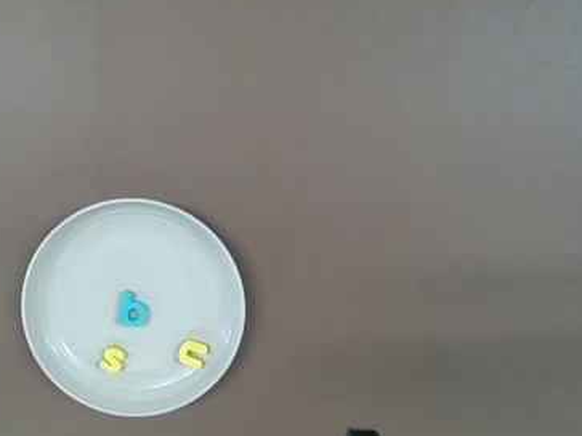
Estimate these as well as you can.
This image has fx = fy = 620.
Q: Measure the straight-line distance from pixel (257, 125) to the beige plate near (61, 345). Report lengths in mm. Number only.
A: 268
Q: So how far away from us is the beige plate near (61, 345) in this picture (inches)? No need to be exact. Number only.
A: 22
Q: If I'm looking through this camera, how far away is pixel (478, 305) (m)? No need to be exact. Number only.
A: 0.59
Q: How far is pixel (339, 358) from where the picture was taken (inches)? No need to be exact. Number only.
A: 23
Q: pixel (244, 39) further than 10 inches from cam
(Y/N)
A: Y.
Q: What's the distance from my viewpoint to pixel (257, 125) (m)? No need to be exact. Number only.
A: 0.55
